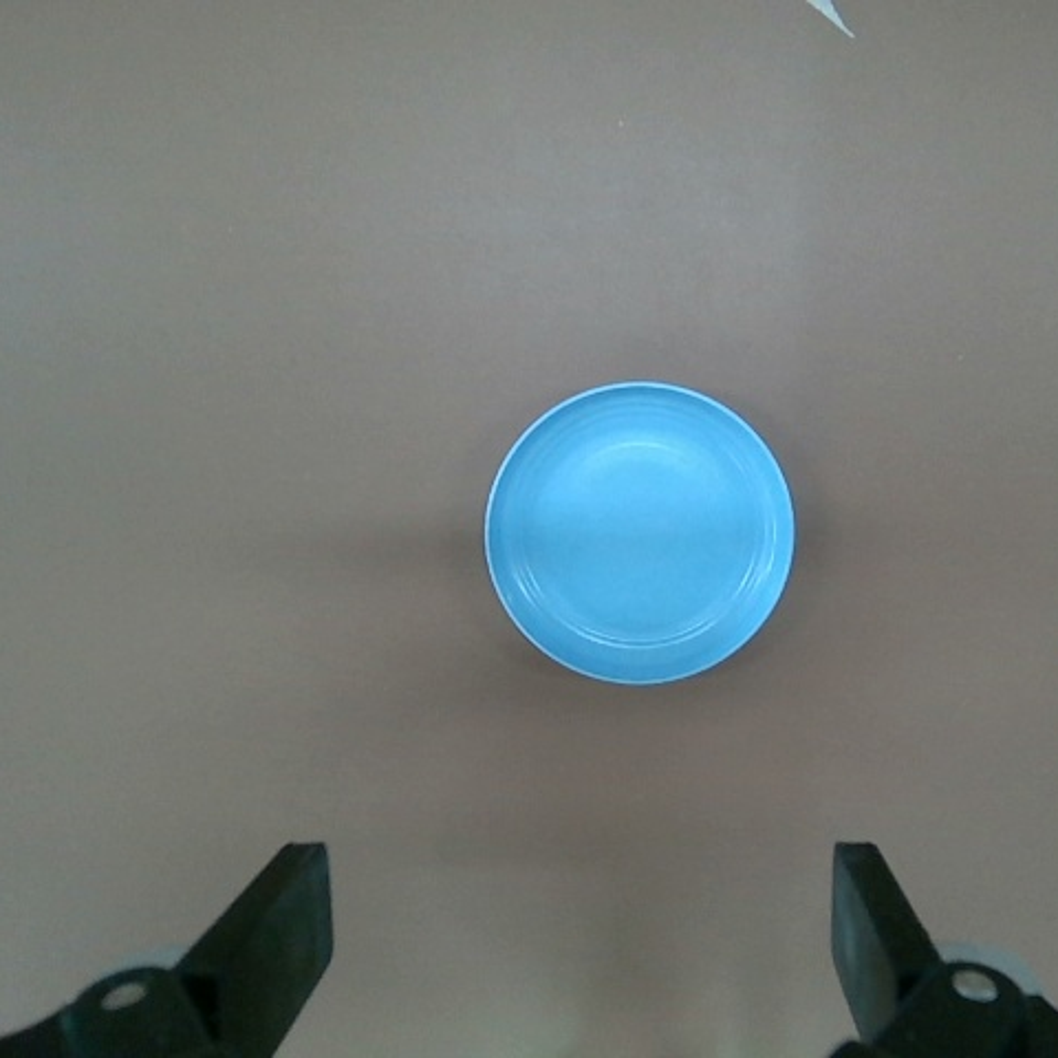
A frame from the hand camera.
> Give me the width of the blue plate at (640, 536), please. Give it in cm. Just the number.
19.7
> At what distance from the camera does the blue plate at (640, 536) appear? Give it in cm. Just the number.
56.5
